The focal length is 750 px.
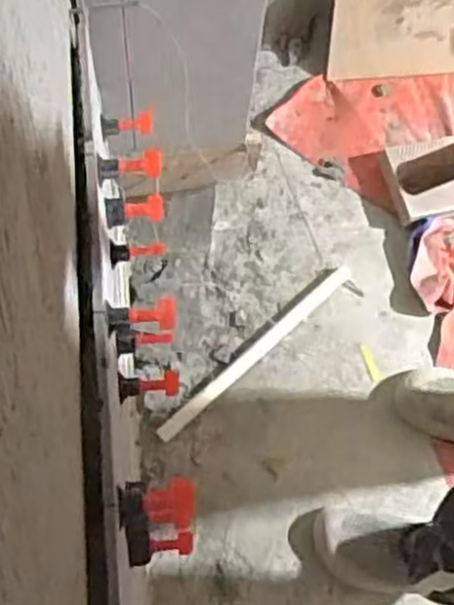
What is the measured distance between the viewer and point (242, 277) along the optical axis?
55.46 inches

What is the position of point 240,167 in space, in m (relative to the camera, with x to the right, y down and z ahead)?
(0.020, -0.193, 1.069)

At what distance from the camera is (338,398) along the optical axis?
1.34m

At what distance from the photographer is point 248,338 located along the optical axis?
1354 millimetres

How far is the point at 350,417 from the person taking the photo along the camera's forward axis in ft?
4.36

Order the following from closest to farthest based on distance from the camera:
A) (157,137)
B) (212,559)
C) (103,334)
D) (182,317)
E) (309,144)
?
(103,334) < (157,137) < (212,559) < (182,317) < (309,144)

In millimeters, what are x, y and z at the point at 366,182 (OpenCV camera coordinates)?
(274, -236, 1483)

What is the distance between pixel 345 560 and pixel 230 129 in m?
0.71

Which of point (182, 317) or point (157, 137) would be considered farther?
point (182, 317)

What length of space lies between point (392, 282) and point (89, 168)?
2.821ft

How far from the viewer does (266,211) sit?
1.46 metres

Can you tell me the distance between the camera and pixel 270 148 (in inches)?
58.66

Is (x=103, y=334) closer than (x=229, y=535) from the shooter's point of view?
Yes

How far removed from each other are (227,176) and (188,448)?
477 mm

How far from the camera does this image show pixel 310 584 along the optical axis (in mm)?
1242

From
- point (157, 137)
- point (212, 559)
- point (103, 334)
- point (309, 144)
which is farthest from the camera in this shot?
point (309, 144)

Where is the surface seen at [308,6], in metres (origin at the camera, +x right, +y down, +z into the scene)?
(0.162, -0.591, 1.476)

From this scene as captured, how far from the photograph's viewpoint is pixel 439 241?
1.42 metres

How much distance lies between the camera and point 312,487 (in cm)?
128.4

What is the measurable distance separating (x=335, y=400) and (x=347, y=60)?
695mm

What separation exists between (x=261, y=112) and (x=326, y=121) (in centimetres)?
13.5

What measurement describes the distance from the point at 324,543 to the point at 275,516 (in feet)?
0.28
